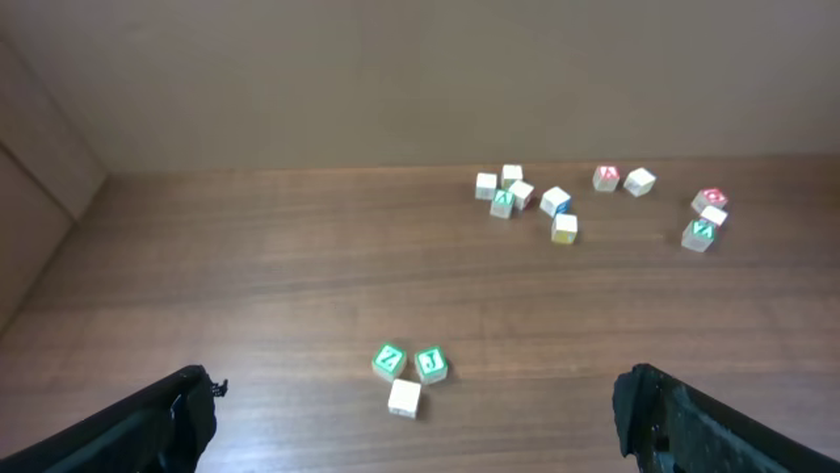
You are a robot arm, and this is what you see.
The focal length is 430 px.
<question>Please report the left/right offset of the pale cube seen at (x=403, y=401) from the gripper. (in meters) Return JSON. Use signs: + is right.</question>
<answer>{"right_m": -0.019}</answer>
